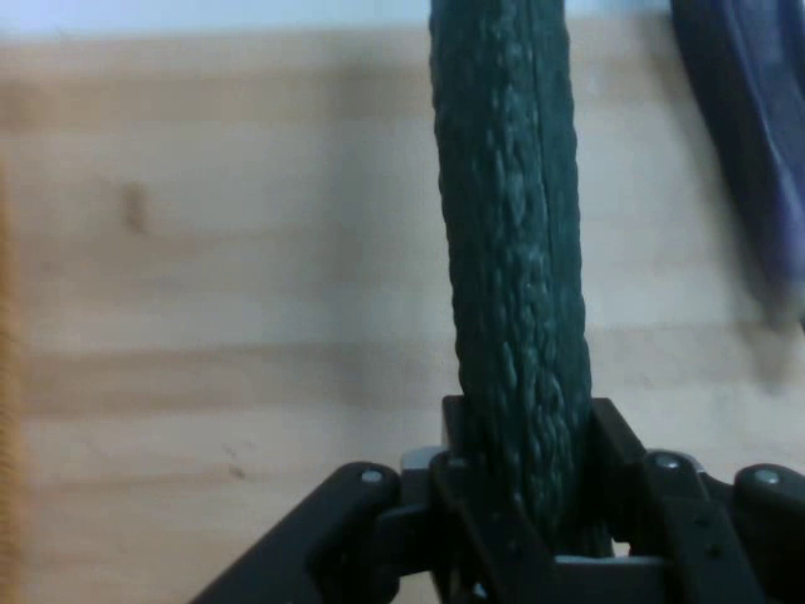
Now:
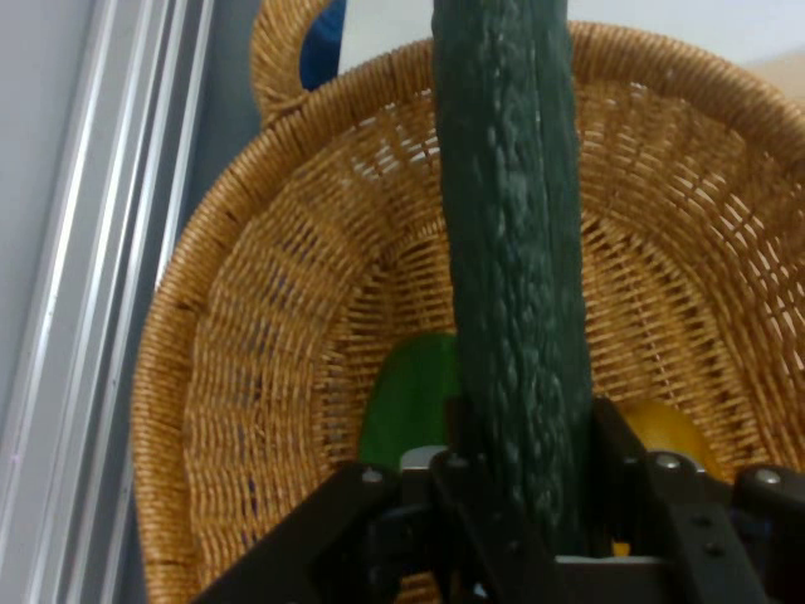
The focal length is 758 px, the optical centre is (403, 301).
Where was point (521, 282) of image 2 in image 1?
moved
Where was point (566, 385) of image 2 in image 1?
moved
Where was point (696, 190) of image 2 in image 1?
out of view
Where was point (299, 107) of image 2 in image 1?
out of view
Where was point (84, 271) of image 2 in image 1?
out of view
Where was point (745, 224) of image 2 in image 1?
out of view
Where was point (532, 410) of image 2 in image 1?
moved
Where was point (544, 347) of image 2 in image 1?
moved
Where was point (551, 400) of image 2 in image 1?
moved
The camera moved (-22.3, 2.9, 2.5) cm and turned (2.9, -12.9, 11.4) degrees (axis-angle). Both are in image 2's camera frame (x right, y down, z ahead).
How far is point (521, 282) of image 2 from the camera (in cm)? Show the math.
In image 1: it moved, so can't triangulate
Depth by eye: about 15.6 cm
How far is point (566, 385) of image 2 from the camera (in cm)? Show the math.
In image 1: it moved, so can't triangulate
Depth by eye: about 15.8 cm
